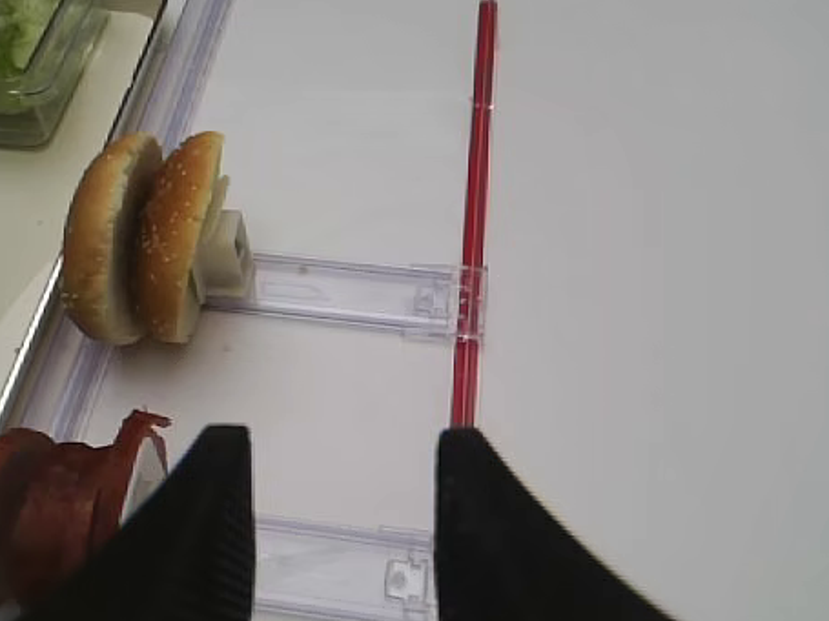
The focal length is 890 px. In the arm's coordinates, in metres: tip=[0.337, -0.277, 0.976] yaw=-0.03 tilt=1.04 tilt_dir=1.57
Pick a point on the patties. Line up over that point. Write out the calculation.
Patties: pixel (39, 514)
Going straight down, the gripper lands: below the picture
Gap right in the picture: about -0.106 m
Gap up in the picture: about 0.065 m
Picture right, in the arm's axes = (cos(yaw), sin(yaw)) = (cos(-0.03), sin(-0.03)) = (1.000, -0.030)
Picture up, in the arm's axes = (-sin(yaw), cos(yaw)) = (0.030, 1.000)
Move = gap right * picture right + gap up * picture up = -0.106 * (1.000, -0.030) + 0.065 * (0.030, 1.000) = (-0.104, 0.068) m
Target = tip + move = (0.337, -0.277) + (-0.104, 0.068) = (0.233, -0.209) m
Distance to move = sqrt((-0.104)^2 + 0.068^2) = 0.124 m
Lined up to begin with (within 0.02 m)? 0.124 >= 0.02, so no
